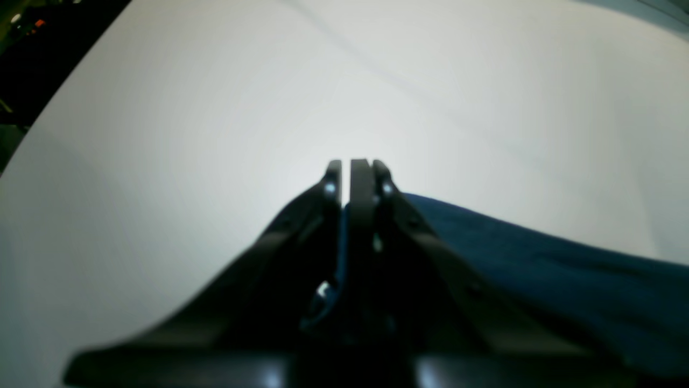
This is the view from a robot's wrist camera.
### Please give distance of the surface at (91,60) from the surface at (46,144).
12.4 cm

### Depth estimate for the surface at (231,15), please.
37.7 cm

### What's the as-the-crow-flies distance from the surface at (248,23) to the surface at (231,15)?
3.2 cm

### depth of the surface at (91,60)
33.3 cm

